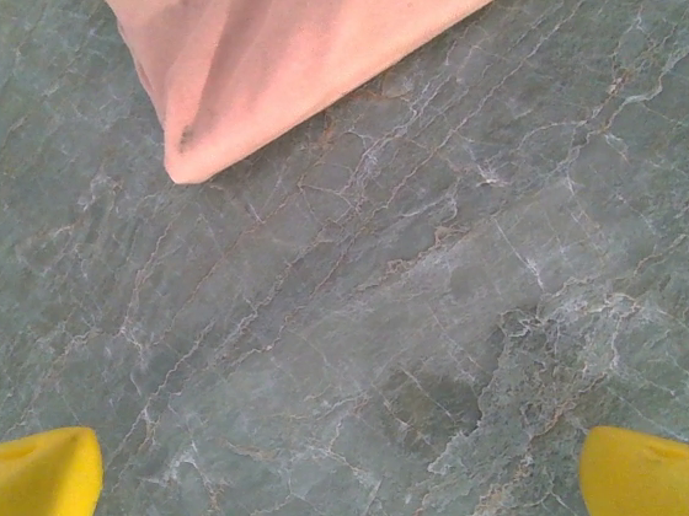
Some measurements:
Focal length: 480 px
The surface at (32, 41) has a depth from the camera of 307 millimetres.
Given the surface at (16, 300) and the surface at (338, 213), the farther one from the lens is the surface at (16, 300).
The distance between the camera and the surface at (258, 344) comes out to 217 millimetres.
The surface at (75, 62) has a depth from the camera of 289 millimetres.
